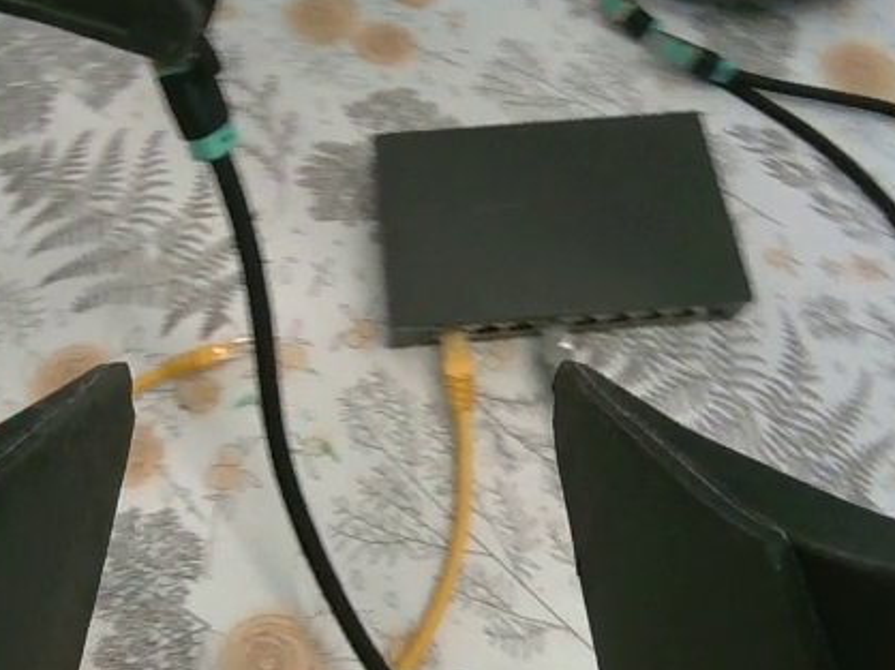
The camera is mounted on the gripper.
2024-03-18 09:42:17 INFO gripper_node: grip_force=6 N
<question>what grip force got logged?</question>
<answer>6 newtons</answer>
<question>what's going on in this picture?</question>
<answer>a yellow cable is plugged into a flat black box with a row of ports, lying on a plant-patterned cloth between dark gripper fingers.</answer>
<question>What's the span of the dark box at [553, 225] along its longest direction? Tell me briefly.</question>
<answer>Around 16 cm long.</answer>
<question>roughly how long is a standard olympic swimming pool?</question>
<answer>it's 50 metres long.</answer>
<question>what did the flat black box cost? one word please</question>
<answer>unknown</answer>
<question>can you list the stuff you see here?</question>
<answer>a flat black box with ports, yellow cables with connectors, black cables with green bands, dark gripper parts and a patterned cloth.</answer>
